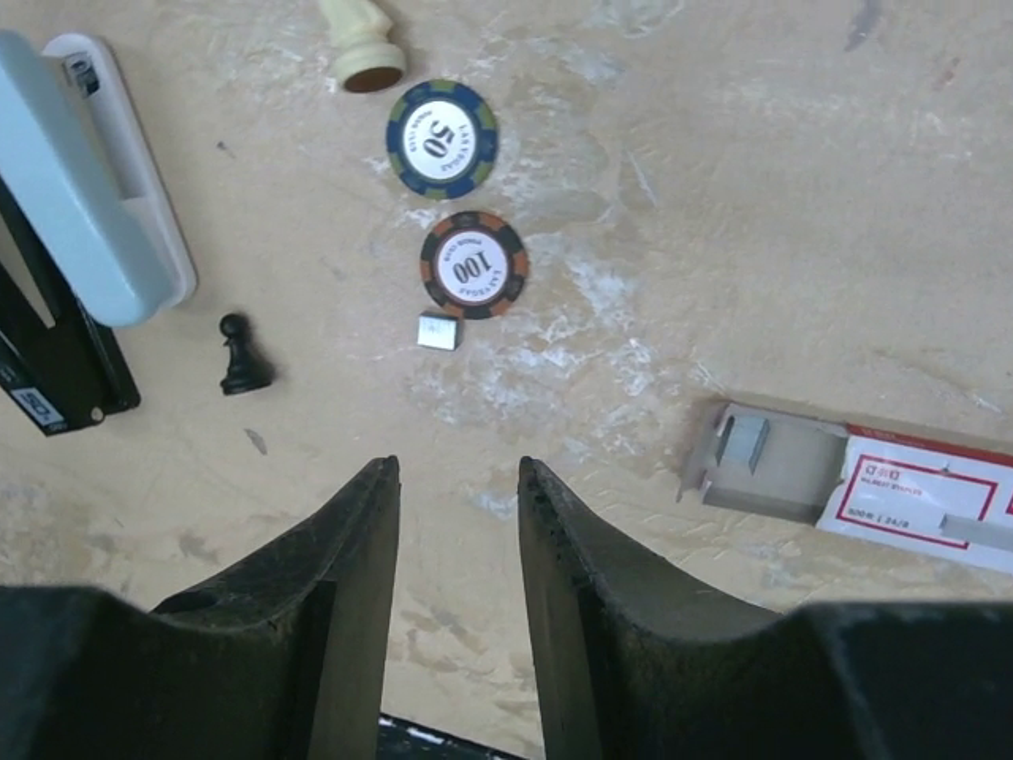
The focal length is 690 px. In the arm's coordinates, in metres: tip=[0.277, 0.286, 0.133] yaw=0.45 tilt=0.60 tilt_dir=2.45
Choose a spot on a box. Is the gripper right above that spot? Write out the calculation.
Box: at (944, 499)
Where the gripper would land: (543, 375)
Offset right in the picture ≈ 0.138 m
Offset up in the picture ≈ -0.031 m
Picture right, in the arm's axes = (cos(yaw), sin(yaw)) = (cos(0.45), sin(0.45)) = (0.900, 0.435)
Picture up, in the arm's axes = (-sin(yaw), cos(yaw)) = (-0.435, 0.900)
Move = offset right · picture right + offset up · picture up = 0.138 · (0.900, 0.435) + (-0.031) · (-0.435, 0.900) = (0.138, 0.032) m
New position = tip + move = (0.277, 0.286) + (0.138, 0.032) = (0.415, 0.318) m
Length of the move = √(0.138² + 0.032²) = 0.142 m
Lined up (within 0.02 m)? 0.142 ≥ 0.02, so no
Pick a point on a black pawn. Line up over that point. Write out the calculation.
Black pawn: at (249, 371)
Where the gripper would land: (543, 375)
Offset right in the picture ≈ -0.118 m
Offset up in the picture ≈ -0.004 m
Picture right, in the arm's axes = (cos(yaw), sin(yaw)) = (cos(0.45), sin(0.45)) = (0.900, 0.435)
Picture up, in the arm's axes = (-sin(yaw), cos(yaw)) = (-0.435, 0.900)
Move = offset right · picture right + offset up · picture up = -0.118 · (0.900, 0.435) + (-0.004) · (-0.435, 0.900) = (-0.104, -0.055) m
New position = tip + move = (0.277, 0.286) + (-0.104, -0.055) = (0.173, 0.231) m
Length of the move = √((-0.104)² + (-0.055)²) = 0.118 m
Lined up already (within 0.02 m)? 0.118 ≥ 0.02, so no
